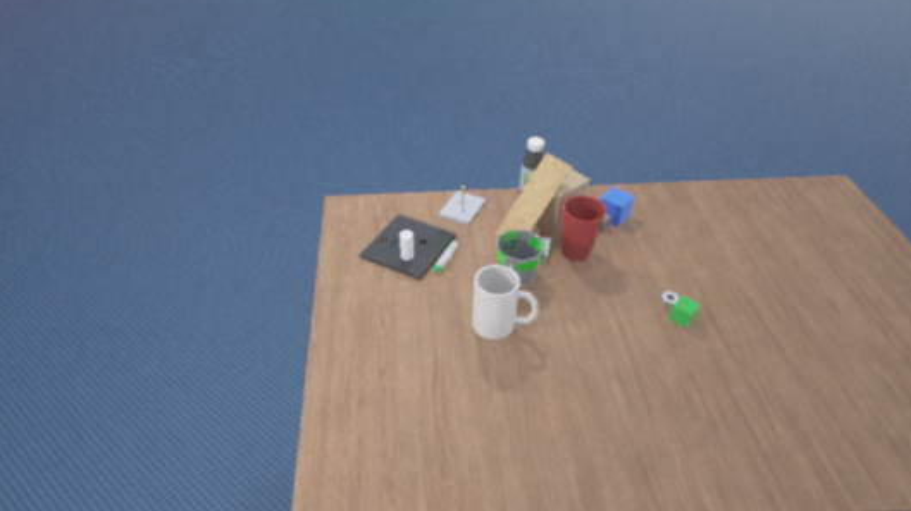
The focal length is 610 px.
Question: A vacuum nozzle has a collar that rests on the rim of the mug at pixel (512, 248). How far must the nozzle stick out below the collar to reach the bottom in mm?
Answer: 62 millimetres

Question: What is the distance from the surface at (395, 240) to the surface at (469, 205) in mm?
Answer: 184 millimetres

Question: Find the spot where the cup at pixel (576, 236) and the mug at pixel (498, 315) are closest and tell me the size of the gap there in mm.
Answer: 175 millimetres

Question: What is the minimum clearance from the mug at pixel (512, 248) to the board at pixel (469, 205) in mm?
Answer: 125 millimetres

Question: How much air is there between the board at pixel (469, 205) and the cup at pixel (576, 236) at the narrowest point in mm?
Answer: 188 millimetres

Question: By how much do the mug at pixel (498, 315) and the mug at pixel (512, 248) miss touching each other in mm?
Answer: 20 millimetres

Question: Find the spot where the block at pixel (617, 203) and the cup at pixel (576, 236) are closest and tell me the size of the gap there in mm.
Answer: 87 millimetres

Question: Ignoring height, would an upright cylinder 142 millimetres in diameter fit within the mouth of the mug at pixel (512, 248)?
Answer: nope

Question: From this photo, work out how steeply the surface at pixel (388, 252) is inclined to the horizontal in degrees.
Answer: 2°

